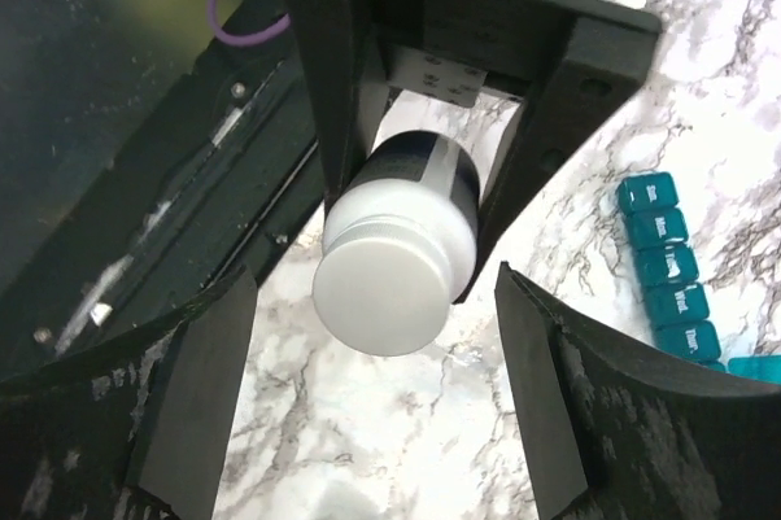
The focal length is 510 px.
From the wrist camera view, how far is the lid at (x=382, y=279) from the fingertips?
1 centimeter
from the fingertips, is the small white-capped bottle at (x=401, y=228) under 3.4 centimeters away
yes
